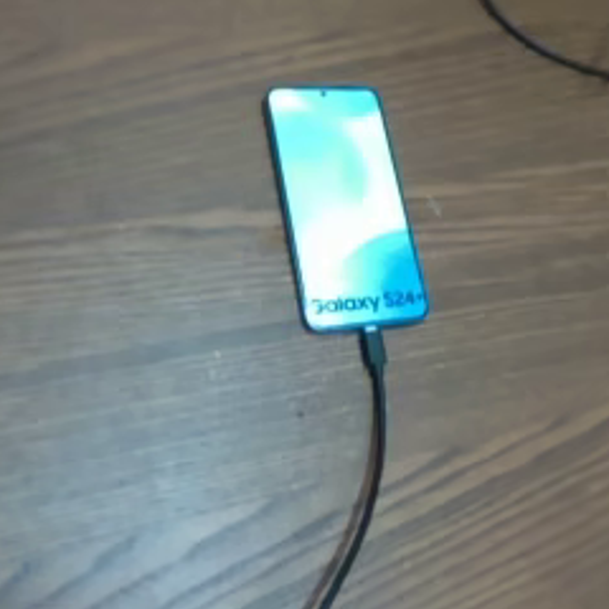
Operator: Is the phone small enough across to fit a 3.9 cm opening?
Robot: No
